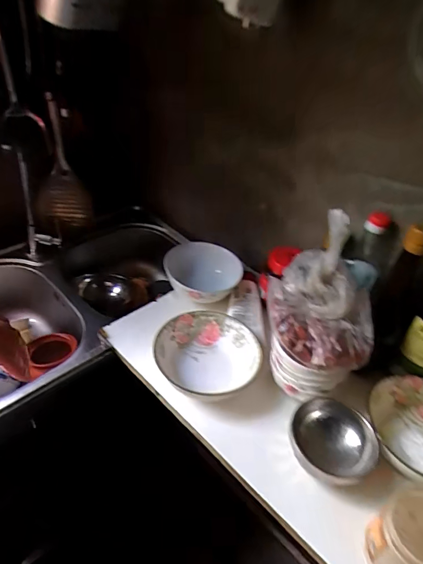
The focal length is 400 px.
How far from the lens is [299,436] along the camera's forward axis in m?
0.558

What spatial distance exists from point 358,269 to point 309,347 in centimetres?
20.3

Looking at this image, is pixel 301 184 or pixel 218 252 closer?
pixel 301 184

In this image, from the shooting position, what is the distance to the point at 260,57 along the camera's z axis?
0.617 meters

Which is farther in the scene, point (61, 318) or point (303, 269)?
point (61, 318)

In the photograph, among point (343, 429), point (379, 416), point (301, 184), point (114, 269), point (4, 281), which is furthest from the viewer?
point (114, 269)

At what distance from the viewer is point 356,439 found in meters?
0.536

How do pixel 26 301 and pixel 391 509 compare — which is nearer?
pixel 391 509

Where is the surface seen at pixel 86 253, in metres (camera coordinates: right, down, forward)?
(-0.311, -0.072, 1.004)

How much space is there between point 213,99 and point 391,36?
304mm

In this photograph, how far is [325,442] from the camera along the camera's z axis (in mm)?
550

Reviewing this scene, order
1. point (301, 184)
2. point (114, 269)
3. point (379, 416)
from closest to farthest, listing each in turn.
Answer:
point (379, 416) < point (301, 184) < point (114, 269)

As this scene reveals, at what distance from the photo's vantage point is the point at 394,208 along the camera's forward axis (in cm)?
61.6

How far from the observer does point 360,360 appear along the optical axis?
1.808ft

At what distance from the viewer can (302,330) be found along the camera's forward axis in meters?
0.558

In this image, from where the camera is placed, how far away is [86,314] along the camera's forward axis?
0.765 metres

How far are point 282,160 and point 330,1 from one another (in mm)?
297

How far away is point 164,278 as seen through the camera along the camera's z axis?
1.047m

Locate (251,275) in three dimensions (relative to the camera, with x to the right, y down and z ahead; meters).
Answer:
(0.082, -0.013, 0.825)

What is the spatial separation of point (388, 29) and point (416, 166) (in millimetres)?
222

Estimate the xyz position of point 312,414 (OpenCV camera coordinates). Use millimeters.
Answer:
(138, 181, 554)

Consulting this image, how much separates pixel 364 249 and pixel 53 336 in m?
0.602

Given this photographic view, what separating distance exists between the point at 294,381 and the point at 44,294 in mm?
584
